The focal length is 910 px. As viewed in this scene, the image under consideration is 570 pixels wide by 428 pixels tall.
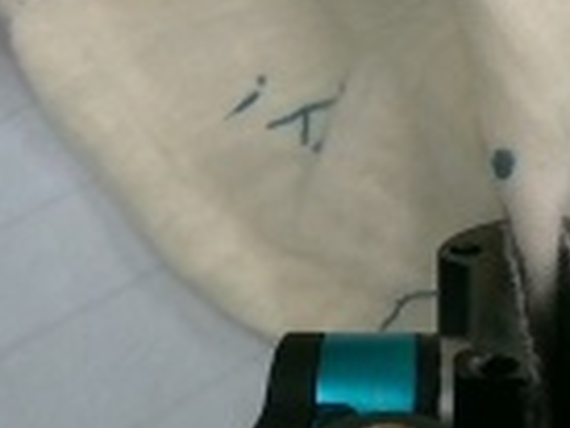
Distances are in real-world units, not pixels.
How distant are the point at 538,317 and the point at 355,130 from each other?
0.034 metres

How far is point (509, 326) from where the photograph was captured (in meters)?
0.080

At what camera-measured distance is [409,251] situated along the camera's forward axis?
0.106 m

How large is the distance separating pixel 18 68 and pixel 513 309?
0.344 feet

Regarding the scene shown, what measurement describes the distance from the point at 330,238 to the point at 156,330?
1.20 inches

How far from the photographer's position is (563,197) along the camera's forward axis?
0.093 m

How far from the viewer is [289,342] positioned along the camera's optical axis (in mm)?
83

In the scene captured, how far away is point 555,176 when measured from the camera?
3.60 inches

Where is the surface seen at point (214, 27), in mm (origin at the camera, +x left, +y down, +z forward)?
(11, -31, 155)

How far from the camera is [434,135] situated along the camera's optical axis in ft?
0.344

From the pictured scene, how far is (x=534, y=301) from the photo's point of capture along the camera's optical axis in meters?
0.091

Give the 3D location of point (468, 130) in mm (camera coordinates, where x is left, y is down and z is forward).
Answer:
(-21, -9, 102)

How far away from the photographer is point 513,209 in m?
0.093

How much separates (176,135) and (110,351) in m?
0.036

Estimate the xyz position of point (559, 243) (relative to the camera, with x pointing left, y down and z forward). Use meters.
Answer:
(-0.029, 0.003, 0.092)

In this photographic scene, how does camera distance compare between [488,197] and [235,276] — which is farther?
[235,276]

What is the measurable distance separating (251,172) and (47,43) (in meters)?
0.043

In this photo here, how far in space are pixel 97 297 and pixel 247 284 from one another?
0.024 m

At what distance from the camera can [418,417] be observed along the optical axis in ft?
0.225
